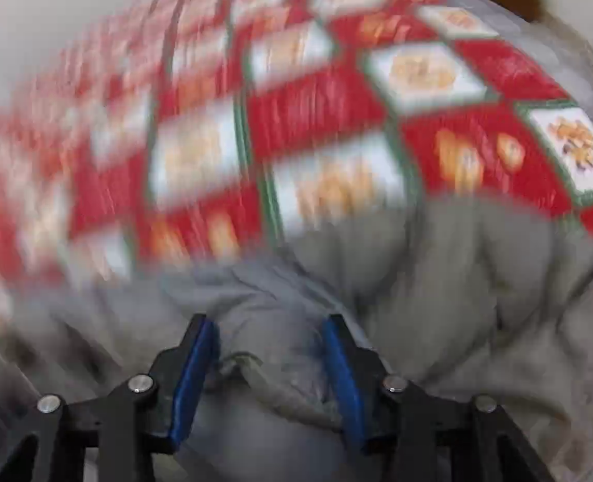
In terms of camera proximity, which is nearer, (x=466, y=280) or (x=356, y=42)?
(x=466, y=280)

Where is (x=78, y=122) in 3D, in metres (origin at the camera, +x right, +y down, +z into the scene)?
(-0.294, -0.165, 0.338)

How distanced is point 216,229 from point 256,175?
4.4 centimetres

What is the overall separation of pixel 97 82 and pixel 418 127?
483 millimetres

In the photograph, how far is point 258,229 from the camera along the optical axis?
7.26 inches

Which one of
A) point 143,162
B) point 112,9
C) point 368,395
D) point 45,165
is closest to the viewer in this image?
point 368,395

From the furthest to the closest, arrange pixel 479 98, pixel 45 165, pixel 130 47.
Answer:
pixel 130 47
pixel 45 165
pixel 479 98

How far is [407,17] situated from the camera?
25.9 cm

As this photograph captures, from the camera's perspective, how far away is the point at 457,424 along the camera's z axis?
0.066 m

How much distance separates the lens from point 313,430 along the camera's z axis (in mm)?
100

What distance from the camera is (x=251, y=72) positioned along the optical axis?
266 mm

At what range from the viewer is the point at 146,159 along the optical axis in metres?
0.245

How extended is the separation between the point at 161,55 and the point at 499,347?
473mm

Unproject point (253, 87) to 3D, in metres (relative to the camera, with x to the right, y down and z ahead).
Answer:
(-0.035, -0.134, 0.253)

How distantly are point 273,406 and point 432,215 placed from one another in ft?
0.349

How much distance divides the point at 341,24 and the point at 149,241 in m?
0.280

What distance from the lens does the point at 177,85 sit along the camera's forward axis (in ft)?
0.971

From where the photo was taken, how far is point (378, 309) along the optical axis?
13.6 centimetres

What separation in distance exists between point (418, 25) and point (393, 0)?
3.04 inches

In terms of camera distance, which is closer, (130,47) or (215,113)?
(215,113)

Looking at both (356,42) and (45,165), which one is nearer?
(356,42)

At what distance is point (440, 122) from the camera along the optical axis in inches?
7.37

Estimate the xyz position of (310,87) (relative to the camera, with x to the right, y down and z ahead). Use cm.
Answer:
(1.3, -12.2, 23.3)
